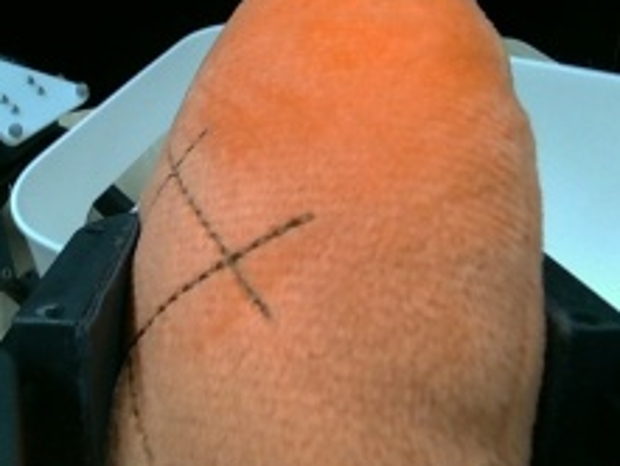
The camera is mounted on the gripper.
Question: camera to the surface at (259, 402) distance pls
(A) 2.5 inches
(B) 7.4 inches
(C) 1.5 inches
(D) 4.3 inches
Answer: (A)

Question: Quick one: depth of the surface at (391, 394)?
(A) 4.7 inches
(B) 2.5 inches
Answer: (B)

Question: Quick one: depth of the toy @ (340, 256)?
(A) 0.7 inches
(B) 4.9 inches
(C) 1.4 inches
(D) 2.6 inches
Answer: (D)

Question: How much distance separates the camera from the surface at (349, 439)?
(A) 2.4 inches
(B) 0.9 inches
(C) 1.5 inches
Answer: (A)

Question: If I'm looking through this camera, how far away is the surface at (335, 442)?
(A) 2.4 inches
(B) 3.8 inches
Answer: (A)

Question: Tell me how far into the scene the surface at (74, 284) sits, measured from the camera.
(A) 7.1 inches
(B) 4.6 inches
(C) 3.0 inches
Answer: (C)

Question: If you measured straight from the toy @ (340, 256) to the surface at (57, 298) with a ruler, what would you get?
(A) 1.4 inches
(B) 2.7 inches
Answer: (A)

